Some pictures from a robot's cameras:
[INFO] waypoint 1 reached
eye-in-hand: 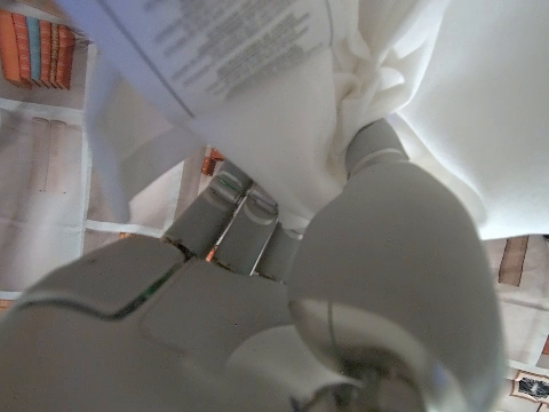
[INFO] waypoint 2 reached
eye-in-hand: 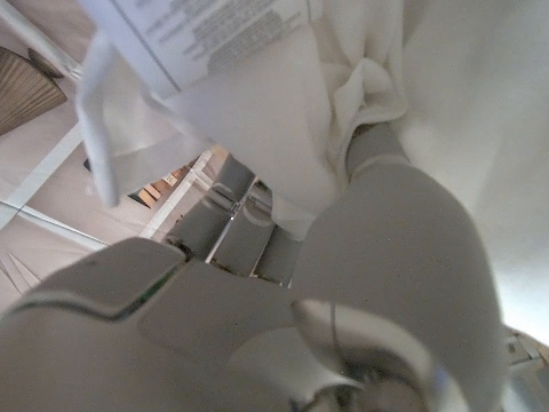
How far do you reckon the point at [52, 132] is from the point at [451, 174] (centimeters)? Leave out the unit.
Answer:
51.2
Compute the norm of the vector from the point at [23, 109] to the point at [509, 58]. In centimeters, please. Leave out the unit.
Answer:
52.7
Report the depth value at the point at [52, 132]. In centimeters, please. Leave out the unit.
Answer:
41.0
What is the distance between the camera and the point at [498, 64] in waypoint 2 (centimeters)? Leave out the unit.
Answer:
8.7
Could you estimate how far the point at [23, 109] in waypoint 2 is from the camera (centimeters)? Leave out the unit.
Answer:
38.7
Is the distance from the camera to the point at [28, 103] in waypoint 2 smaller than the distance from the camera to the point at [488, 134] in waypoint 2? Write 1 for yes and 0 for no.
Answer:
0
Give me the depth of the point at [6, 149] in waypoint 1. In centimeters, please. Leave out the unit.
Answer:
54.3
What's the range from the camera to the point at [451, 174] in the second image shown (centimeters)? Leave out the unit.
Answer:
10.8
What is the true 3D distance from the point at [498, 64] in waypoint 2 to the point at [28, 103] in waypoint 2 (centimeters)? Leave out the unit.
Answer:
52.3
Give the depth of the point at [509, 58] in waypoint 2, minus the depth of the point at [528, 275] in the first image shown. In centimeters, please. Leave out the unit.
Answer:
-45.8
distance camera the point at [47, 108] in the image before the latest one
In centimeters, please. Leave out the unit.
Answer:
53.2
